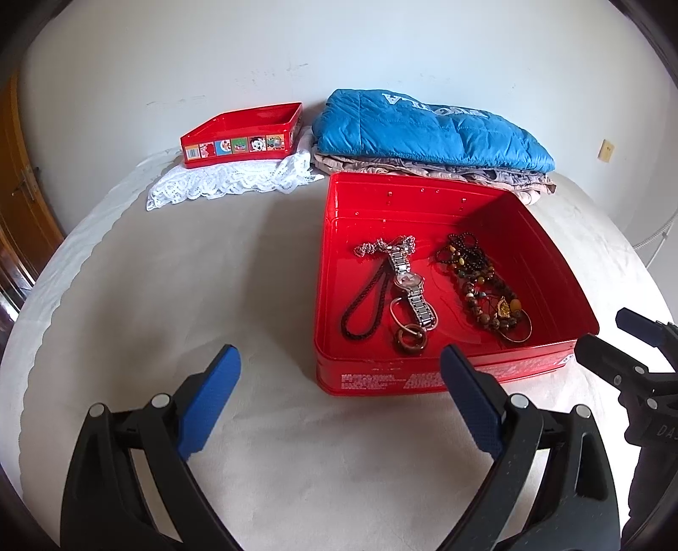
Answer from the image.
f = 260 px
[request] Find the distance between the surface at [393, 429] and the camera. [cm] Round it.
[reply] 17 centimeters
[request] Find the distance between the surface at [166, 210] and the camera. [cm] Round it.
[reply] 36 centimeters
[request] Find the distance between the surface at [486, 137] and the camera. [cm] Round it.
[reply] 36 centimeters
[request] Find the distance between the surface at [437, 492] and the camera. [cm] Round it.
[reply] 13 centimeters
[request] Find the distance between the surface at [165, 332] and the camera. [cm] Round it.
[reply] 21 centimeters
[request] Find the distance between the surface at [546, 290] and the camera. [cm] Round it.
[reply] 23 centimeters
